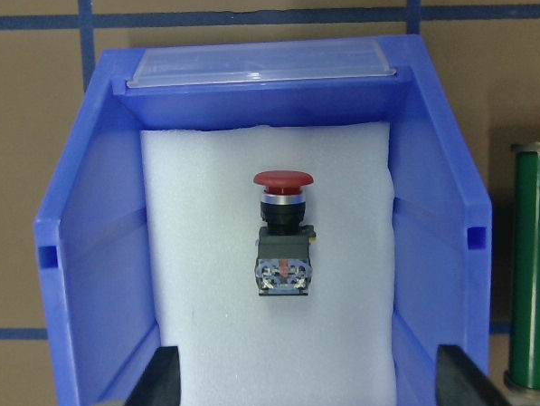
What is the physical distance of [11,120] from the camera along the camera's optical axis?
320mm

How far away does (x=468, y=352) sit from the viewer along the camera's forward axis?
0.619 ft

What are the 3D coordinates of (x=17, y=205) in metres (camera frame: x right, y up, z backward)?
(-0.195, -0.002, -0.328)

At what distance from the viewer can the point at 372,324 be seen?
30.0cm

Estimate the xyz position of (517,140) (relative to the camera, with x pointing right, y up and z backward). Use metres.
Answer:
(0.186, 0.047, -0.311)

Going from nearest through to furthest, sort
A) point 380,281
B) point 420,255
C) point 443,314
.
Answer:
point 443,314 < point 420,255 < point 380,281

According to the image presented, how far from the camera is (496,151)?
31.2 cm

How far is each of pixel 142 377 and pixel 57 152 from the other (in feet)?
0.822

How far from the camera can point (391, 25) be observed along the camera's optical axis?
11.96 inches

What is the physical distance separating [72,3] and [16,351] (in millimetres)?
275

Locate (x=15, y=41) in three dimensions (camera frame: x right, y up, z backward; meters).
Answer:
(-0.187, 0.119, -0.312)

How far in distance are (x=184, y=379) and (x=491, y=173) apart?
27.6 centimetres

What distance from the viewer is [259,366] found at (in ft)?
1.009

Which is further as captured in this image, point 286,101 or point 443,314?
point 286,101

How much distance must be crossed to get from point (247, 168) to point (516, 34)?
0.721 ft

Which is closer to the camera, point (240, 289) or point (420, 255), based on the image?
point (420, 255)

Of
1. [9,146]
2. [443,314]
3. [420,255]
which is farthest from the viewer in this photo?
[9,146]

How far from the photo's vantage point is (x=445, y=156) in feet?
0.648

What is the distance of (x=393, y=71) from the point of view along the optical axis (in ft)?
0.793

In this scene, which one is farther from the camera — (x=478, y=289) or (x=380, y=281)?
(x=380, y=281)

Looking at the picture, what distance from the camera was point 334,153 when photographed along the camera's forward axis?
0.285 meters

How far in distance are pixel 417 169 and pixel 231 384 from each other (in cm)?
20.3
